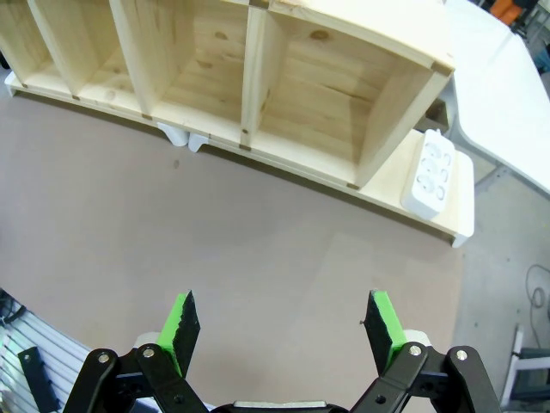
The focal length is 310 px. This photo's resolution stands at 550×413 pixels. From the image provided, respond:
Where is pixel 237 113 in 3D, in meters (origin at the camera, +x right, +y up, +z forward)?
(-0.065, 0.173, 0.517)

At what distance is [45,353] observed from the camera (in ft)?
1.61

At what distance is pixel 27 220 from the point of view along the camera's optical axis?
0.46m

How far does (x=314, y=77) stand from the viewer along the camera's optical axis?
54.5cm

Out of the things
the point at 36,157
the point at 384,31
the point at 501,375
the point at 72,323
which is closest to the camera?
the point at 384,31

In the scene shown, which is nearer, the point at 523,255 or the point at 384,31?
the point at 384,31

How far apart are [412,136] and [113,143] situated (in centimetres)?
59.9

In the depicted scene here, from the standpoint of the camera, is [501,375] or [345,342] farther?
[501,375]

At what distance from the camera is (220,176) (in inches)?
21.53

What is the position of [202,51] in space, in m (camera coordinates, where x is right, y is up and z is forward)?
(-0.146, 0.323, 0.552)

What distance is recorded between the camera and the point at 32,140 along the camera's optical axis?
52.3 cm

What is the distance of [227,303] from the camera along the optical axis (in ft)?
1.53

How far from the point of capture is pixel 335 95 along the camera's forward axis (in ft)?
1.83

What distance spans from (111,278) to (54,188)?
22.5 centimetres

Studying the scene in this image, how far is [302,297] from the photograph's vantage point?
0.49 m

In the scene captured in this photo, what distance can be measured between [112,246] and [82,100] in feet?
0.99

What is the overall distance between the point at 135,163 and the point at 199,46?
0.26 meters
